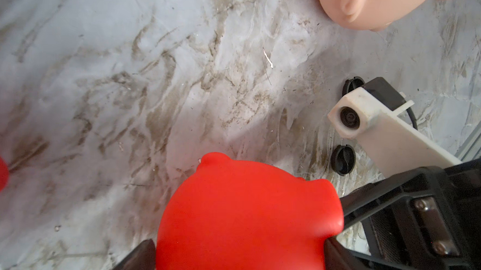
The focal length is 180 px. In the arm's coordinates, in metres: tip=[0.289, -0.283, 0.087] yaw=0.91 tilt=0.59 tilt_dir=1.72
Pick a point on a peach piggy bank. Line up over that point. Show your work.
Peach piggy bank: at (363, 0)
Going straight down, the gripper lands at: (240, 248)
Offset right in the image ≈ 0.108 m
Offset up in the image ≈ 0.149 m
Image right, in the arm's axes = (cos(yaw), sin(yaw)) = (cos(0.91), sin(0.91)) = (0.614, 0.790)
Image up, in the arm's axes = (-sin(yaw), cos(yaw)) = (-0.790, 0.614)
Move = offset right × image right + offset up × image up = 0.108 × (0.614, 0.790) + 0.149 × (-0.790, 0.614) = (-0.051, 0.177) m
New position = tip + move = (0.289, -0.283) + (-0.051, 0.177) = (0.238, -0.106) m
Length of the move = √((-0.051)² + 0.177²) = 0.184 m
Already lined up (within 0.02 m)? 0.184 ≥ 0.02, so no
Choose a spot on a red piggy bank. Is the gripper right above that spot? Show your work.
Red piggy bank: at (248, 223)
Going straight down, the gripper lands at: (240, 248)
Offset right in the image ≈ -0.002 m
Offset up in the image ≈ 0.019 m
Image right, in the arm's axes = (cos(yaw), sin(yaw)) = (cos(0.91), sin(0.91)) = (0.614, 0.790)
Image up, in the arm's axes = (-sin(yaw), cos(yaw)) = (-0.790, 0.614)
Move = offset right × image right + offset up × image up = -0.002 × (0.614, 0.790) + 0.019 × (-0.790, 0.614) = (-0.016, 0.010) m
New position = tip + move = (0.289, -0.283) + (-0.016, 0.010) = (0.273, -0.273) m
Length of the move = √((-0.016)² + 0.010²) = 0.019 m
Lined up (within 0.02 m)? 0.019 < 0.02, so yes
